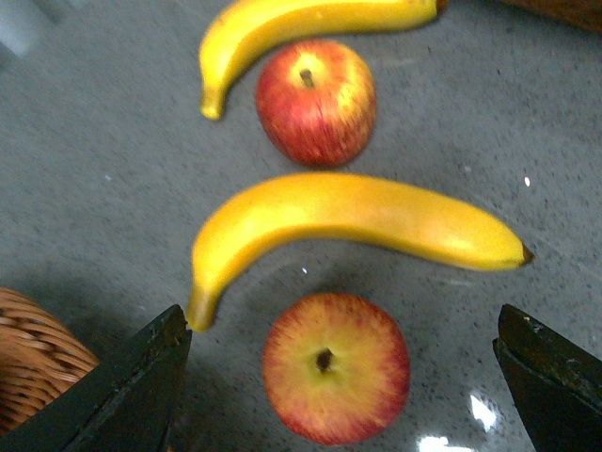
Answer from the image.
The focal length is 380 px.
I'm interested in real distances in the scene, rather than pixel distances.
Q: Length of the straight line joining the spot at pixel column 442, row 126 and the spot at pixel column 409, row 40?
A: Approximately 3.2 in.
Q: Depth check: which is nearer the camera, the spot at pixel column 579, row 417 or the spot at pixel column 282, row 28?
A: The spot at pixel column 579, row 417.
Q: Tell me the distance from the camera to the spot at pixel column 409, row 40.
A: Approximately 11.0 in.
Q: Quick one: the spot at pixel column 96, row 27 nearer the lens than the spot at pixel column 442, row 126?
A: No.
